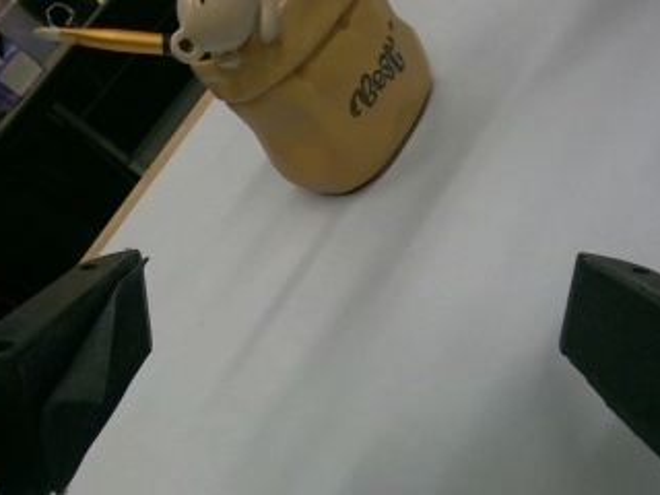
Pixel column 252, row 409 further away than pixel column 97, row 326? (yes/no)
yes
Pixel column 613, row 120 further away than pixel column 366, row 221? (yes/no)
no
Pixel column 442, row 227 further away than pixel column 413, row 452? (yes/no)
yes
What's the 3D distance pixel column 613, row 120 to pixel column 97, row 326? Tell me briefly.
Roughly 0.153 m in a straight line.
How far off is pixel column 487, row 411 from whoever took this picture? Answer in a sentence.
I'd say 0.119 m.
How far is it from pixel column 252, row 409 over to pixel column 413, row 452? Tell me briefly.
approx 0.069 m
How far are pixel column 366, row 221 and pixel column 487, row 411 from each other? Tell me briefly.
Approximately 0.089 m.
